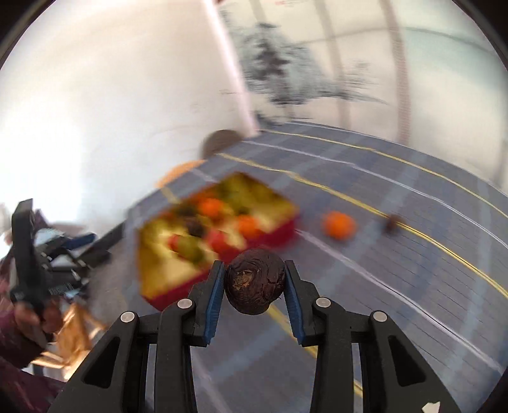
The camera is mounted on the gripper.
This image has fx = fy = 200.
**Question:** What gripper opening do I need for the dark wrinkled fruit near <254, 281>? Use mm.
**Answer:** It measures about 38 mm.

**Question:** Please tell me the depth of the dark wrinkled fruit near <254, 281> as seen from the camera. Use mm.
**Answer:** It's about 97 mm away.

